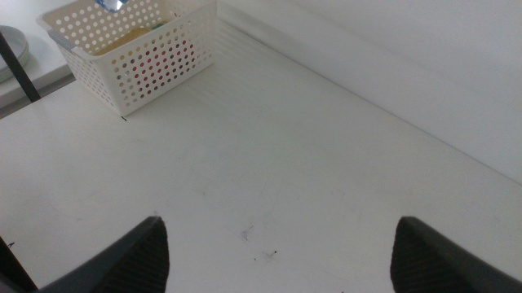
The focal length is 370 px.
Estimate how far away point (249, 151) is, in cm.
63.3
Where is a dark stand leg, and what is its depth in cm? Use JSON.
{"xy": [16, 69], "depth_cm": 63.6}
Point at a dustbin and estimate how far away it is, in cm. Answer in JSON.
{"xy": [139, 69], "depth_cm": 62.2}
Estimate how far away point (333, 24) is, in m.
0.674
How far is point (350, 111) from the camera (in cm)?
70.4
